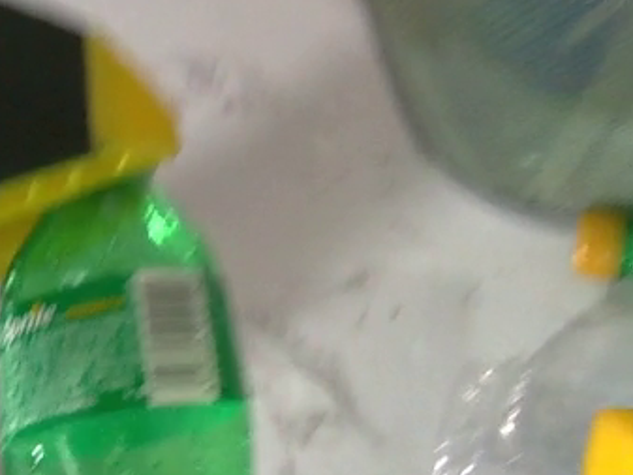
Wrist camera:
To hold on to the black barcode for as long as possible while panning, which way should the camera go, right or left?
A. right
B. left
B
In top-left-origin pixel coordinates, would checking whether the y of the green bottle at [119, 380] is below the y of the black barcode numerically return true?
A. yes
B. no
B
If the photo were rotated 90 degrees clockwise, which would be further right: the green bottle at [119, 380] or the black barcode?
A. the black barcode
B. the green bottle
A
